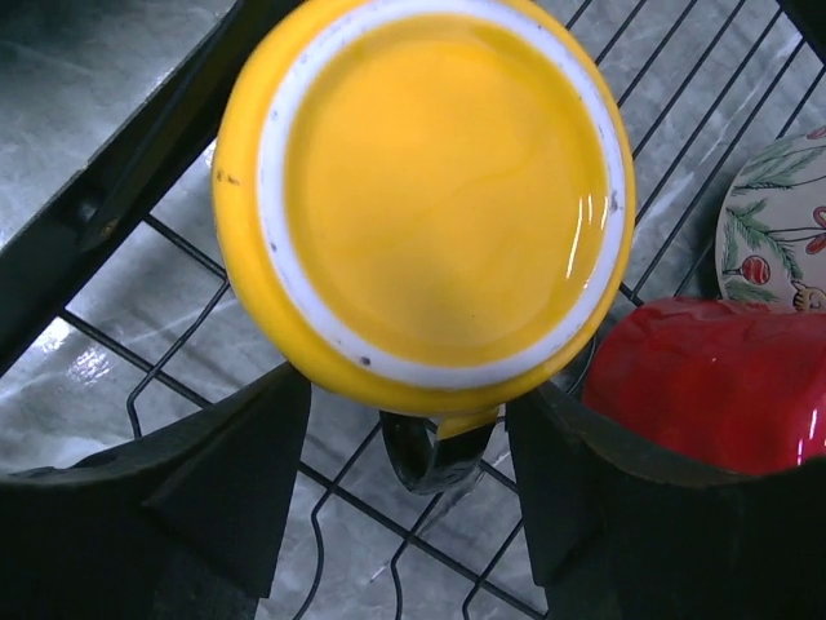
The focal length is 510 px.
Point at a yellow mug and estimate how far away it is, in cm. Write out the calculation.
Pixel: (422, 168)
Opposite edges: (273, 30), (575, 353)
Span in the image = √((575 - 273)² + (353 - 30)²) = 442 px
Actual span ≈ 7.8 cm
Depth = focal length · actual span / span in the image = 510 · 7.8 / 442 = 9.0 cm
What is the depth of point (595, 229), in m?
0.097
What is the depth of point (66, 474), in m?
0.065
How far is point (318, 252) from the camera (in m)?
0.083
